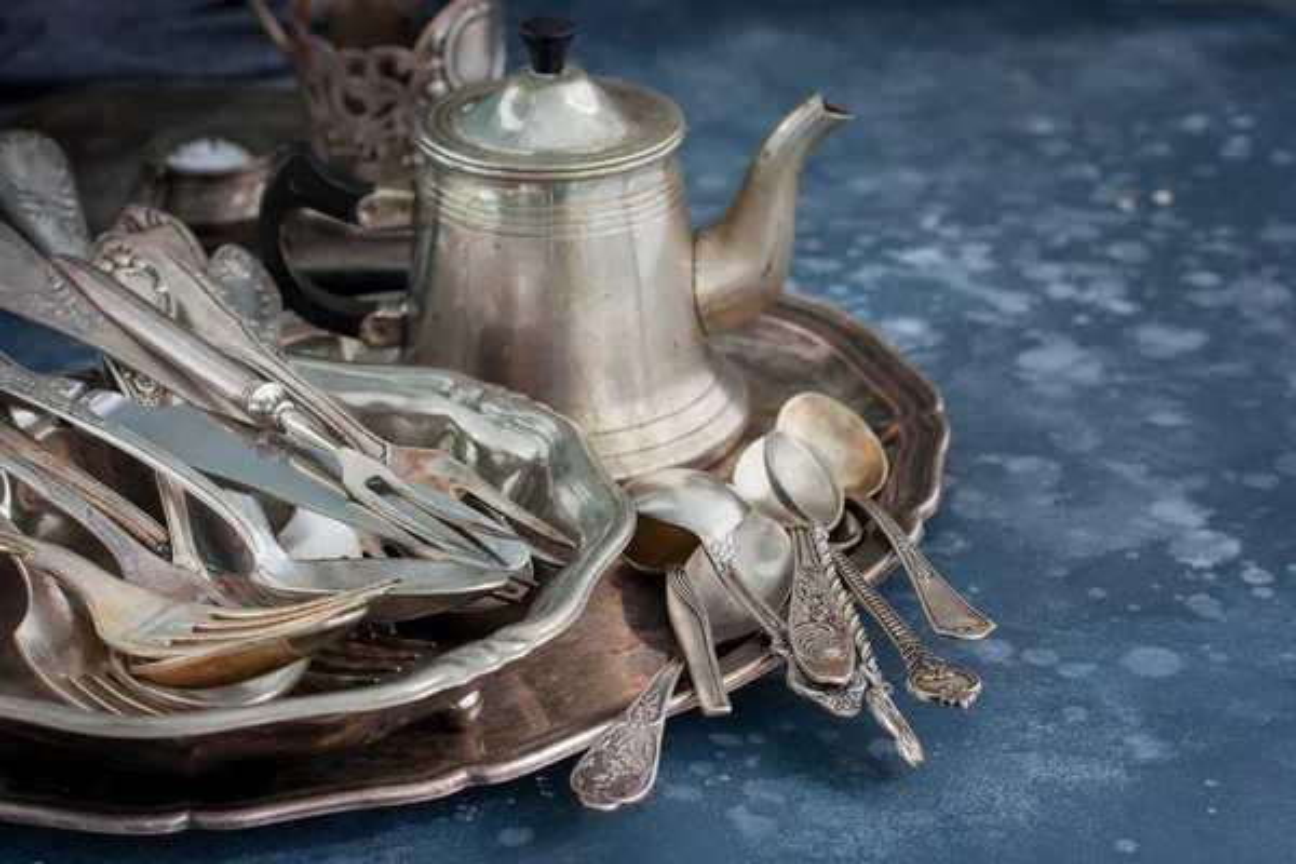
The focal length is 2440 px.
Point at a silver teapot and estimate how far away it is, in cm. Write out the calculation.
Position in the image: (567, 253)
Opposite edges: (273, 180), (770, 301)
Size in pixels = √((770 - 273)² + (301 - 180)²) = 512 px
Actual size ≈ 17.6 cm
Depth = focal length × actual size / size in pixels = 2440 × 17.6 / 512 = 83.9 cm
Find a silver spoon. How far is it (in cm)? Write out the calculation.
Position in the image: (865, 668)
Opposite edges: (774, 435), (908, 763)
Size in pixels = √((908 - 774)² + (763 - 435)²) = 354 px
Actual size ≈ 10.5 cm
Depth = focal length × actual size / size in pixels = 2440 × 10.5 / 354 = 72.4 cm
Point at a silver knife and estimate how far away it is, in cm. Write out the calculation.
Position in the image: (264, 465)
Opposite edges: (83, 396), (519, 569)
Size in pixels = √((519 - 83)² + (569 - 396)²) = 469 px
Actual size ≈ 14.7 cm
Depth = focal length × actual size / size in pixels = 2440 × 14.7 / 469 = 76.5 cm
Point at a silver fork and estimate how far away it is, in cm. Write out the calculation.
Position in the image: (273, 368)
Opposite edges: (109, 234), (571, 545)
Size in pixels = √((571 - 109)² + (545 - 234)²) = 557 px
Actual size ≈ 18.5 cm
Depth = focal length × actual size / size in pixels = 2440 × 18.5 / 557 = 81.0 cm
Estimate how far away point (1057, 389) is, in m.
0.938
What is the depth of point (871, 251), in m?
1.075
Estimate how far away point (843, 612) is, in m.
0.750
